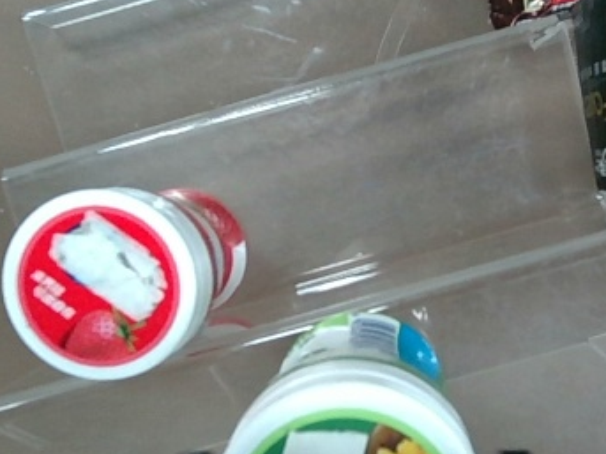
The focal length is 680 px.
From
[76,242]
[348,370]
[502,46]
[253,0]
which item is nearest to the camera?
[348,370]

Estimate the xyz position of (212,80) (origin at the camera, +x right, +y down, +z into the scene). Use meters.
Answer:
(-0.045, -0.076, 0.363)

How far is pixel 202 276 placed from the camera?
200 mm

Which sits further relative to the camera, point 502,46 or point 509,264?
point 502,46

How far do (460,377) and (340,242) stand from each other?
95 millimetres

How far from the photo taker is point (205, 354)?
221 mm

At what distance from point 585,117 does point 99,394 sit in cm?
19.6

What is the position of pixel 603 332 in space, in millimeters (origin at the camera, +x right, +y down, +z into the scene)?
(95, 34, 204)

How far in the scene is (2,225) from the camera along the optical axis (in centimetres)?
38.3

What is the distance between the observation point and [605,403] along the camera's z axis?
8.11 inches

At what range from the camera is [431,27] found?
34.8cm

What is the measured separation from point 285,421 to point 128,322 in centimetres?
8.0

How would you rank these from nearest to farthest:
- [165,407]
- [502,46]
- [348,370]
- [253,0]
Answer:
1. [348,370]
2. [165,407]
3. [502,46]
4. [253,0]

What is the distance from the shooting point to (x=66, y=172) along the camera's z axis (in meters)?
0.287

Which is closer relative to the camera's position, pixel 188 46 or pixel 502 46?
pixel 502 46

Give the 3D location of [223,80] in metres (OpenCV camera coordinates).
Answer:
(-0.040, -0.076, 0.363)

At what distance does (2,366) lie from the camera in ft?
1.270

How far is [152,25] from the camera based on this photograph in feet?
1.199

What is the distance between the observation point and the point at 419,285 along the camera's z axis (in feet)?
0.696

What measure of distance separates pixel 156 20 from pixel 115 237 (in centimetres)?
20.4

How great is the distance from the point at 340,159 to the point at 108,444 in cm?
13.7

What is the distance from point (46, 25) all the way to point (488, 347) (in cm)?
28.7

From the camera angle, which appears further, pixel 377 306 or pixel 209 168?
pixel 209 168
